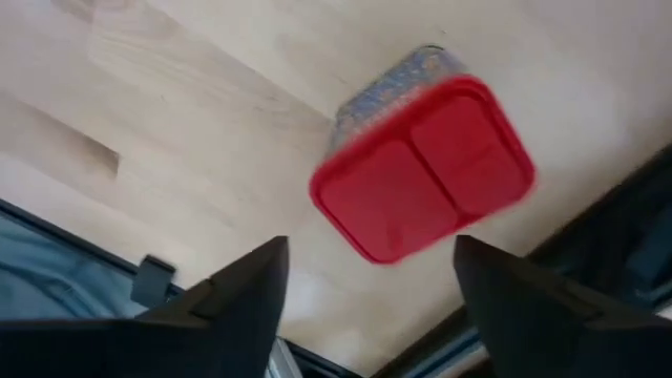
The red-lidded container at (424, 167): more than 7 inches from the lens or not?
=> no
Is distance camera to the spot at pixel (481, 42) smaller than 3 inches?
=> no
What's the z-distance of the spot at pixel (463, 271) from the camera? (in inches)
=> 3.9 inches
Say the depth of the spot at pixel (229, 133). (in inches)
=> 7.9 inches
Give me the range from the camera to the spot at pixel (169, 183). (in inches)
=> 8.8 inches
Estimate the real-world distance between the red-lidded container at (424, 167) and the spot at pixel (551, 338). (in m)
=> 0.057 metres
